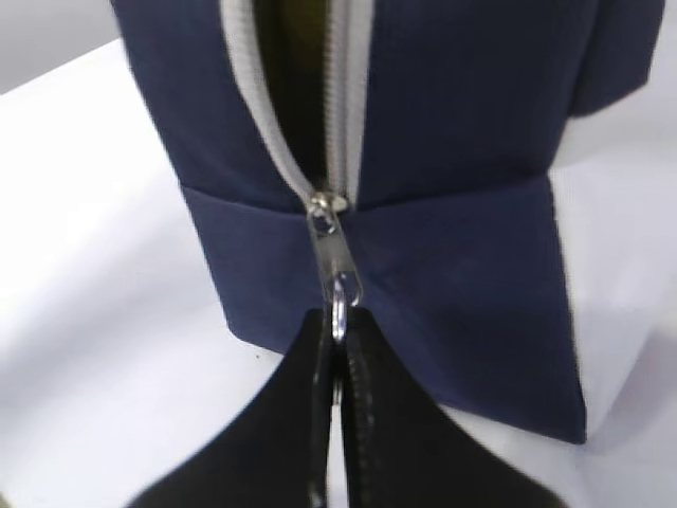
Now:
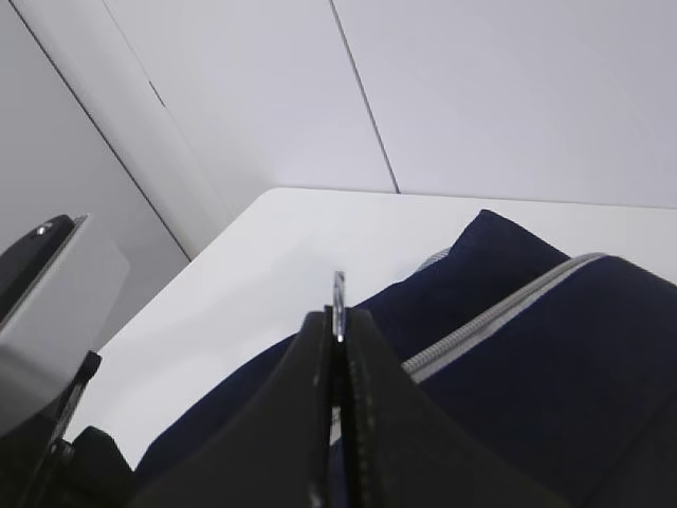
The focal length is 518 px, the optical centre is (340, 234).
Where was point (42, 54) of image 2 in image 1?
out of view
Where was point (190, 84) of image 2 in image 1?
out of view
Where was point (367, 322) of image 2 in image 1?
on the gripper
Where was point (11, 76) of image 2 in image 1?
out of view
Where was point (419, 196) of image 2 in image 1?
out of view
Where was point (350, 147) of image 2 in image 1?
out of view
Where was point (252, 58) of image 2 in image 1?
out of view
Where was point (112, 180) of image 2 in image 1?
out of view
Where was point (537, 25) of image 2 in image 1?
out of view
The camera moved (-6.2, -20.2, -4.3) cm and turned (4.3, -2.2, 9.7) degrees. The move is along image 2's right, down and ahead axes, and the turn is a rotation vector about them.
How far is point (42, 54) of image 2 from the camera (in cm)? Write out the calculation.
Same point in image 1: out of view, so can't triangulate
Depth ≈ 97.5 cm
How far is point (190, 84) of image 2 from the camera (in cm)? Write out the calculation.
Same point in image 1: out of view, so can't triangulate
Depth ≈ 81.0 cm
